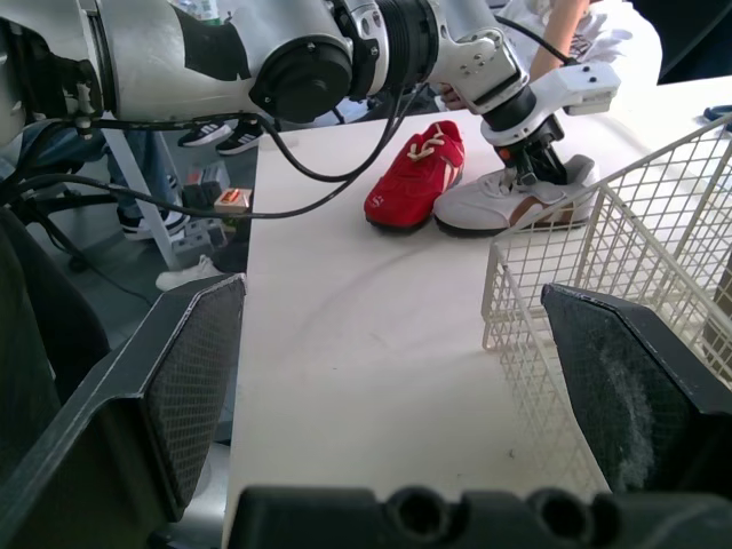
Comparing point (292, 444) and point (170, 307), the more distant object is point (292, 444).
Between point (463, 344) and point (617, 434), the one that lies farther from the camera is point (463, 344).
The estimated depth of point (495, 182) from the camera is 17.2 inches.
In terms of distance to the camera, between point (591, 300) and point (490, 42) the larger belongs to point (490, 42).
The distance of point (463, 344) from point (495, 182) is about 6.9 inches.
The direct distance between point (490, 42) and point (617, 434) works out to 13.2 inches.
